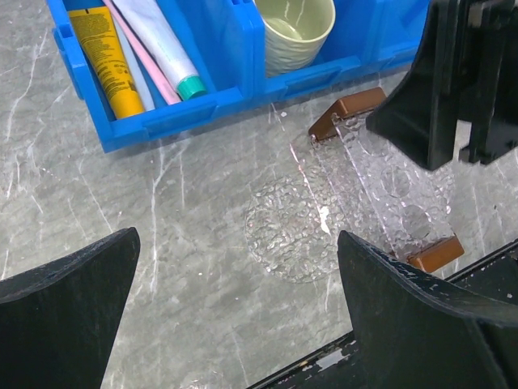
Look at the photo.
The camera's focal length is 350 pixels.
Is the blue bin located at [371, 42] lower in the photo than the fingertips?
No.
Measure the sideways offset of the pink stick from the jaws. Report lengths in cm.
Left by 9.7 cm.
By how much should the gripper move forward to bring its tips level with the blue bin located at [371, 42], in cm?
29.4 cm.
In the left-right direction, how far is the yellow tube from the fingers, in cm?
Left by 16.7 cm.
